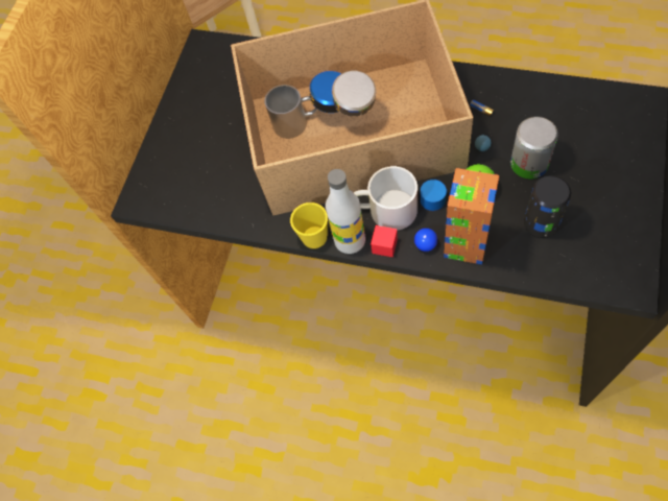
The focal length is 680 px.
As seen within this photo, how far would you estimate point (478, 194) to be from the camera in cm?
109.6

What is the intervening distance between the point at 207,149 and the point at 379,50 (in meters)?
0.421

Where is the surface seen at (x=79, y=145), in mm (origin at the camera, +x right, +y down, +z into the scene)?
(-466, -193, 1258)

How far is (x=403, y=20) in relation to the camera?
136.3cm

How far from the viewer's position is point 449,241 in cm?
120.9

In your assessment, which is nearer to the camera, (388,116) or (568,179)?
(568,179)

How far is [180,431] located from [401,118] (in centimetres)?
106.4

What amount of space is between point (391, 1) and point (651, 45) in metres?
0.918

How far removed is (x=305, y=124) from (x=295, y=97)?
0.196ft

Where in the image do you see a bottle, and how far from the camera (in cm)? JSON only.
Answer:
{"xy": [344, 214], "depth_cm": 116.8}

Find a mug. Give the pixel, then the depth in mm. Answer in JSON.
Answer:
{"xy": [283, 103], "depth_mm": 1434}

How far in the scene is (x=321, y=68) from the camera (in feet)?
4.724

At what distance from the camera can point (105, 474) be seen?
1.851 m

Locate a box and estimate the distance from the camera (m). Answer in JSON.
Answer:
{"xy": [469, 215], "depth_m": 1.105}

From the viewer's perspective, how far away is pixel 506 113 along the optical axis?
1.398m

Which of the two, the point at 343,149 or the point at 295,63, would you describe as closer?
the point at 343,149

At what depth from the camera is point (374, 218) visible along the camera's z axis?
1314 millimetres

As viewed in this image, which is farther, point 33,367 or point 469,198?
point 33,367

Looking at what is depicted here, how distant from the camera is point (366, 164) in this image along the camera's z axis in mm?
1262

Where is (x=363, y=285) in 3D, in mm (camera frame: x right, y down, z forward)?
(89, 103, 2002)

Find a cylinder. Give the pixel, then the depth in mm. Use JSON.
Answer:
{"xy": [432, 195], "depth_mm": 1295}
